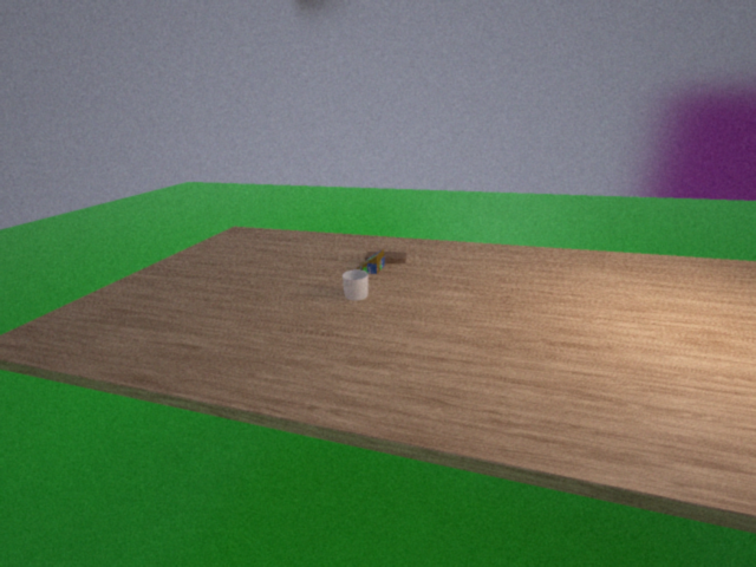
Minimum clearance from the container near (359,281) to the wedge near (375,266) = 4.6 inches
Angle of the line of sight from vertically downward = 65°
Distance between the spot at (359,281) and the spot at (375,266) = 7.0 inches
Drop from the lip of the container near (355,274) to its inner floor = 2.2 inches
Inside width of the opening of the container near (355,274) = 2.5 inches
